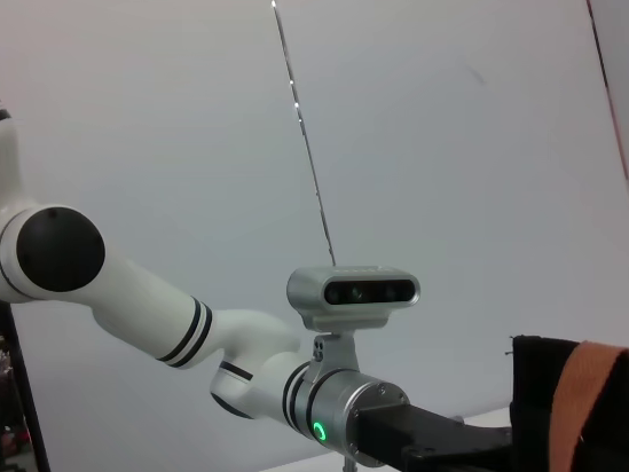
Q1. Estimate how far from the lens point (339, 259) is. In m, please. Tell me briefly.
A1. About 0.864m.

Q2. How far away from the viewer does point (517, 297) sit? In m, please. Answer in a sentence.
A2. The camera is 0.886m from point (517, 297).

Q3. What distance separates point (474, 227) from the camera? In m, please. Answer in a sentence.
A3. Its depth is about 0.879m.

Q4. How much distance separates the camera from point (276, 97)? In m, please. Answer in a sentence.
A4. The depth is 0.853m.

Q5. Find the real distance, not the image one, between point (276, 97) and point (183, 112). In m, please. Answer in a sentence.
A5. It's about 0.114m.

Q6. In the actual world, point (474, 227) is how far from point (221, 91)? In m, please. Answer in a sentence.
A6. They're about 0.357m apart.

